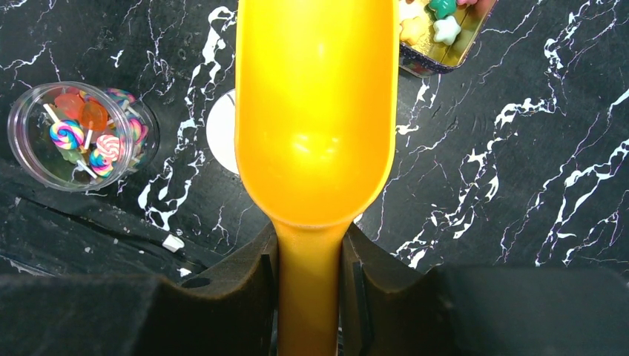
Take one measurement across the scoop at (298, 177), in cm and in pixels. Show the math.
Real span ≈ 5.1 cm
Edge pixels: (241, 177), (386, 178)
Span in pixels = √((386 − 241)² + (178 − 177)²) = 145 px
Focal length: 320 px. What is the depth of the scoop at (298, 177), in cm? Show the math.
Depth = focal length × real span ÷ span in pixels = 320 × 5.1 ÷ 145 = 11.3 cm
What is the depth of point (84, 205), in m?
0.319
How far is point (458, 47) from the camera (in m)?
0.273
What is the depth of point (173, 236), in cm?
33.0
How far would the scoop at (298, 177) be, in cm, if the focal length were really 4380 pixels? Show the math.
Depth = focal length × real span ÷ span in pixels = 4380 × 5.1 ÷ 145 = 154.1 cm
